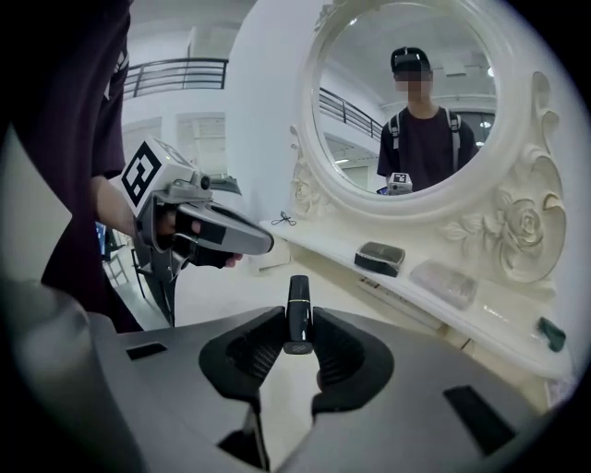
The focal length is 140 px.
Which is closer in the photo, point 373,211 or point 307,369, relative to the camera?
point 307,369

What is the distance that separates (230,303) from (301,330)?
207 mm

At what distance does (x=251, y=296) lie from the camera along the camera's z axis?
10.63 inches

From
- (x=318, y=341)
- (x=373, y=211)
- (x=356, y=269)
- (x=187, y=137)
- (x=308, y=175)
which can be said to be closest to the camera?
(x=318, y=341)

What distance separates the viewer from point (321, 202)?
15.52 inches

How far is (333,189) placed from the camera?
0.327m

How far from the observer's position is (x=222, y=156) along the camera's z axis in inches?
100.39

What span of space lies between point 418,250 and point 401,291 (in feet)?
0.381

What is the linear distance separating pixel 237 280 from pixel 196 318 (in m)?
0.131

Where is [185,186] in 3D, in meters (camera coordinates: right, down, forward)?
(-0.126, -0.058, 0.125)

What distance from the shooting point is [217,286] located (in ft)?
0.957

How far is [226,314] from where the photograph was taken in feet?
0.719

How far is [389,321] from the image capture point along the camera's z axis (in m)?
0.193

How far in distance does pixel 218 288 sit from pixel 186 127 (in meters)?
3.643

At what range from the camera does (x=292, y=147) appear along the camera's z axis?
43.3cm

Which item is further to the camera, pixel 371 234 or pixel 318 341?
pixel 371 234

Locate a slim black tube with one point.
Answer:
(297, 315)

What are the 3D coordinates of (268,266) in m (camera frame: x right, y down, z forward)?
(-0.080, 0.074, 0.363)
